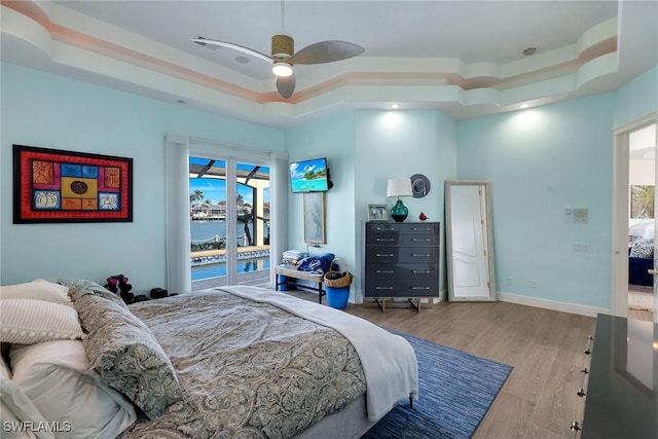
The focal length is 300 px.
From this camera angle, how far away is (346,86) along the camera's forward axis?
4.12 meters

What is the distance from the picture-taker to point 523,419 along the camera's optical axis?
2088 millimetres

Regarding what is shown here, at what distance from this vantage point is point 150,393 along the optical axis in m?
1.19

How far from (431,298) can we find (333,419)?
10.3ft

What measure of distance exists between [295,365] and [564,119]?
15.8 feet

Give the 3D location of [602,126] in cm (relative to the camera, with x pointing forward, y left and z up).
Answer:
(392, -355, 120)

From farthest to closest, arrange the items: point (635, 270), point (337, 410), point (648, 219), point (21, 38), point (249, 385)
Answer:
1. point (648, 219)
2. point (635, 270)
3. point (21, 38)
4. point (337, 410)
5. point (249, 385)

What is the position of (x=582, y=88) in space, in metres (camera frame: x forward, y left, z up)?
(3.72, -3.12, 1.61)

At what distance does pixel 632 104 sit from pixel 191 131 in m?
5.53

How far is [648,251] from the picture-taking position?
517 centimetres

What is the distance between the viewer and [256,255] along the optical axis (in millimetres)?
5484

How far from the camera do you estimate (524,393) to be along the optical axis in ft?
7.78

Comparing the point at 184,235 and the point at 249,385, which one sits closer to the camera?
the point at 249,385

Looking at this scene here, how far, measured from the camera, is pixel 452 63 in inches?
157

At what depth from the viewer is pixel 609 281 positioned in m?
3.90

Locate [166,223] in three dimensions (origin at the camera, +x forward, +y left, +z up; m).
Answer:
(4.16, 2.24, -0.06)

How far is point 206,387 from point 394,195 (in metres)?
3.44

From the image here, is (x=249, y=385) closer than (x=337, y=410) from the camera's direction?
Yes

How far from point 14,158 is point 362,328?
3842 mm

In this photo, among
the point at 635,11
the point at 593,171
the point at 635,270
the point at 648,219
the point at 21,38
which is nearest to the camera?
the point at 635,11

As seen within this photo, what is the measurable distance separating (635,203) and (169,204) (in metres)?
9.62

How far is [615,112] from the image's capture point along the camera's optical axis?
380cm

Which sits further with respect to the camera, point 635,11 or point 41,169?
point 41,169
